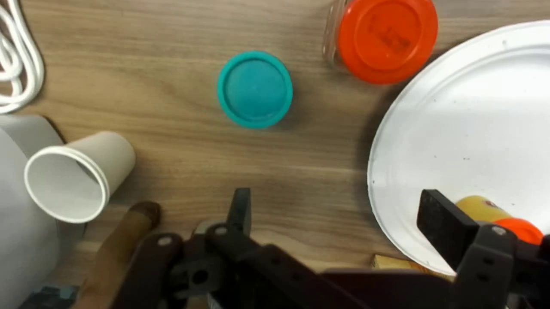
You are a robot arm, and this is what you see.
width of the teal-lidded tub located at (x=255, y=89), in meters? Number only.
0.050
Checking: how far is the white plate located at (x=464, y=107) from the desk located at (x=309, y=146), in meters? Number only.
0.128
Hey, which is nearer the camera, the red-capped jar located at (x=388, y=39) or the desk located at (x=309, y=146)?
red-capped jar
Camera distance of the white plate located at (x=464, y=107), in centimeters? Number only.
25.3
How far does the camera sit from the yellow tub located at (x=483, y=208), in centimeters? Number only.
25.9
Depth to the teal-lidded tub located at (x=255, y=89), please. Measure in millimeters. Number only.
211
